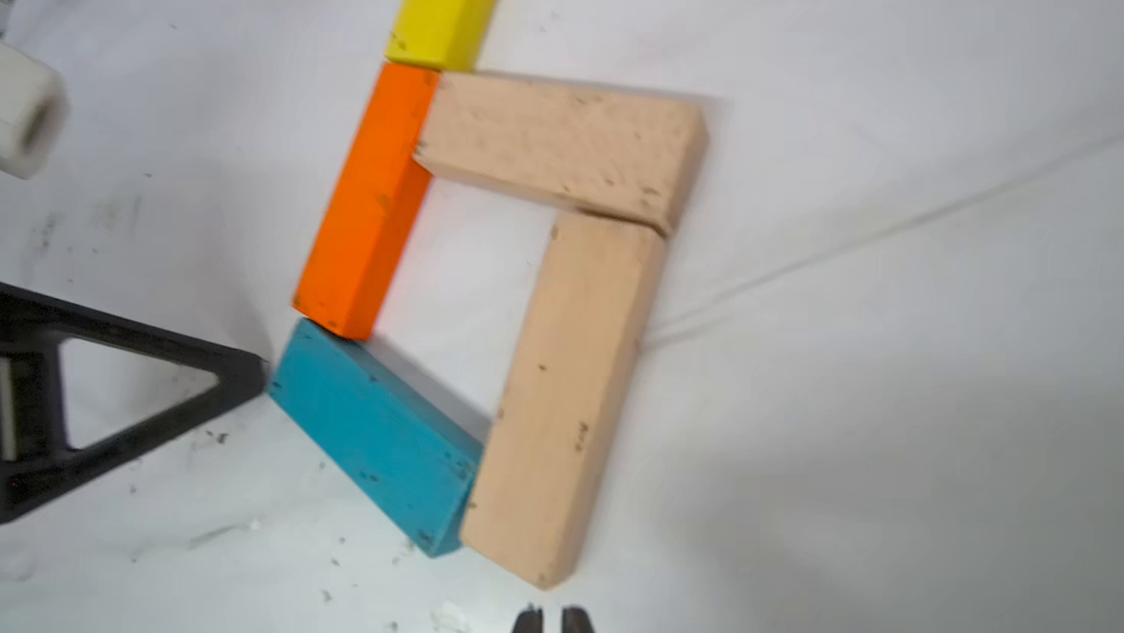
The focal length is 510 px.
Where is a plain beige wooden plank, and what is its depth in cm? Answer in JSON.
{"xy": [569, 388], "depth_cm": 13.7}
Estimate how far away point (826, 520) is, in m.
0.120
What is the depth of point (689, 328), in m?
0.141
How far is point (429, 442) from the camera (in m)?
0.154
